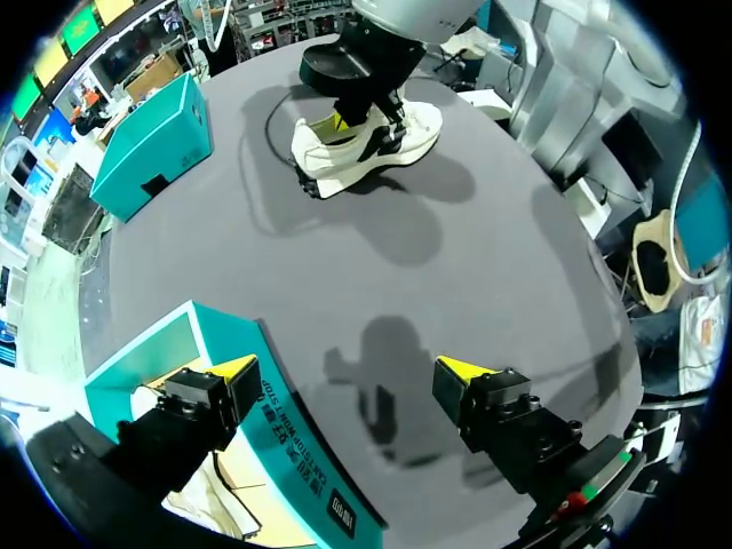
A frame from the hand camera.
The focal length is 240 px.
depth from camera for the spot at pixel (456,275)
Answer in inches. Roughly is fine. Reply in plain English.
Answer:
12 inches, roughly.
Is the sneaker at pixel (366,144) more distant from the camera than 20 inches? True or false?
Answer:
false
What distance separates the spot at pixel (260,206) from the camera? Answer in inches. Roughly is fine. Reply in plain English.
Answer:
About 14 inches.
Estimate, in the real 3D scene, the distance from the spot at pixel (260,206) to the sneaker at pixel (366,144). Answer in inches. Roughly is fine. Reply in plain English.
Answer:
Around 8 inches, point to point.
How far from the camera would you say the spot at pixel (328,396) is? Answer in inches. Roughly is fine. Reply in plain English.
Answer:
11 inches.
